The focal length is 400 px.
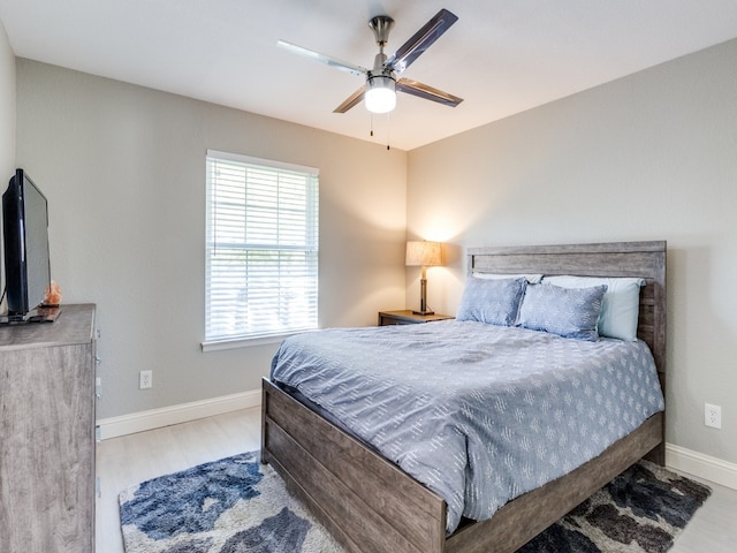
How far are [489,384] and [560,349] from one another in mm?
855

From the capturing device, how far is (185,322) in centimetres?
302

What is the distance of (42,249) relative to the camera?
2008 millimetres

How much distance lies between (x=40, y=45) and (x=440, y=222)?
3214mm

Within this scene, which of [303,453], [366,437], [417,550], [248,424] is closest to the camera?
[417,550]

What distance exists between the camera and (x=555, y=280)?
282cm

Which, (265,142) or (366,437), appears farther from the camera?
(265,142)

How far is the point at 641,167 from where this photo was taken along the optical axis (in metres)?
2.56

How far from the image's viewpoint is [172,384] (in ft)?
9.75

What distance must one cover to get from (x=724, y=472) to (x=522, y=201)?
2.14 m

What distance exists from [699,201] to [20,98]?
4.13 meters

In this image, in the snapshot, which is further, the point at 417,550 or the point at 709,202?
the point at 709,202

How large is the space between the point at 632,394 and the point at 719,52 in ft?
6.52

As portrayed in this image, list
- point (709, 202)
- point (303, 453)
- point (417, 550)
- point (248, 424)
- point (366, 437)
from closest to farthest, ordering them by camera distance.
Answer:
1. point (417, 550)
2. point (366, 437)
3. point (303, 453)
4. point (709, 202)
5. point (248, 424)

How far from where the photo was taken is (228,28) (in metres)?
2.12

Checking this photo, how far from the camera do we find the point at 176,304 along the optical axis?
9.78 ft

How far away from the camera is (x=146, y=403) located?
9.41 feet

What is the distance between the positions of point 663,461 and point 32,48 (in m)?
4.51

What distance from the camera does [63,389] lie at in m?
1.30

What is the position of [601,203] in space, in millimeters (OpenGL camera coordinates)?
(1627, 510, -2758)

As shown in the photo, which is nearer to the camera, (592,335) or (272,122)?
(592,335)

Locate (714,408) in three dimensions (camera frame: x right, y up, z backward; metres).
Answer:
(1.99, -0.76, -2.27)

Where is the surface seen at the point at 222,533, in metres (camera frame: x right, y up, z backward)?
(-0.64, -1.14, -1.75)
